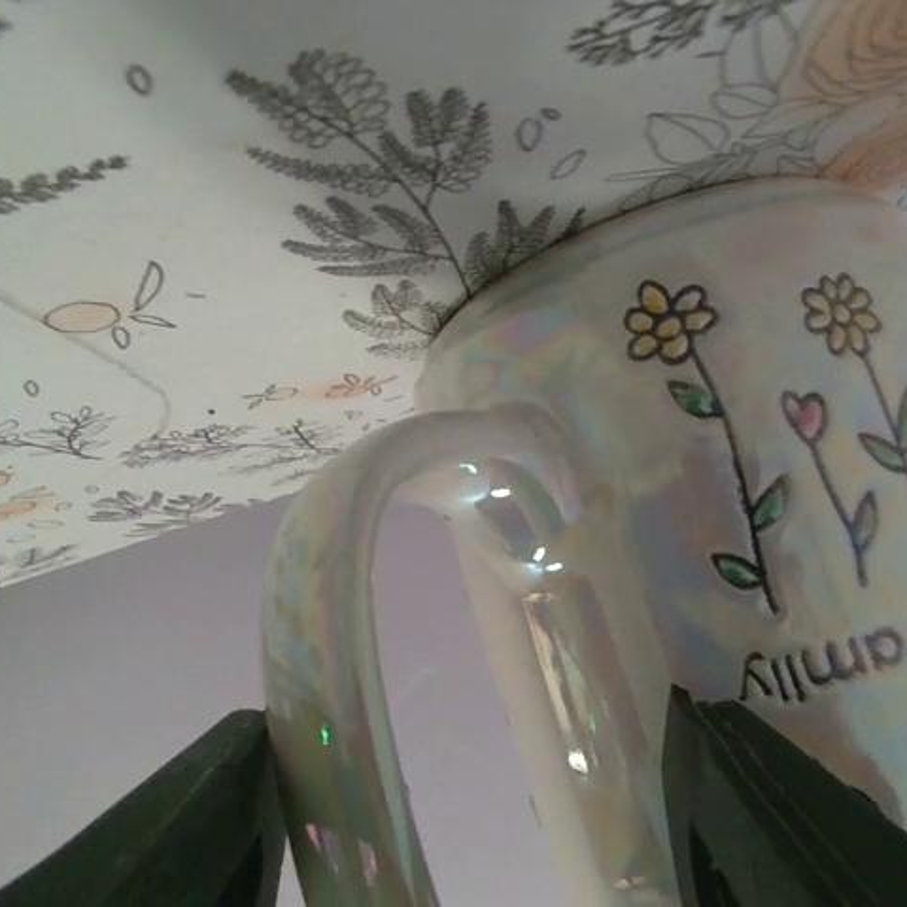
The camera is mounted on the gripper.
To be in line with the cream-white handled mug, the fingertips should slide 2.5 cm to the right.
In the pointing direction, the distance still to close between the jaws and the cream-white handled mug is 2.2 cm.
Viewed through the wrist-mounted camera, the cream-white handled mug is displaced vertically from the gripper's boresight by 3.0 cm up.
